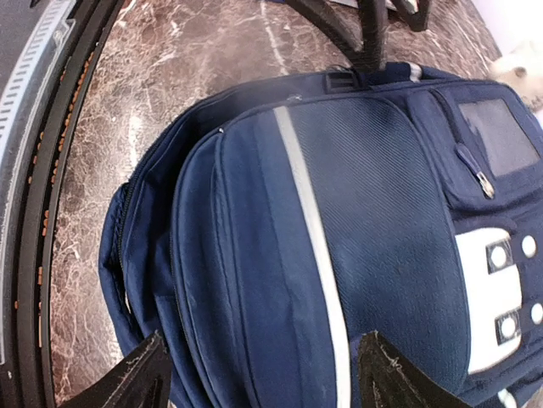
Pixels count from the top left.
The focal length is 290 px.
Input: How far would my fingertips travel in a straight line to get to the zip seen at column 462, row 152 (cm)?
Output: The zip seen at column 462, row 152 is 21.8 cm away.
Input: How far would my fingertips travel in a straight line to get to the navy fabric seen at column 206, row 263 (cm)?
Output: The navy fabric seen at column 206, row 263 is 8.4 cm away.
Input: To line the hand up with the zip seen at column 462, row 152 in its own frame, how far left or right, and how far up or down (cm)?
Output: You'd move 16.4 cm to the right and 3.9 cm up.
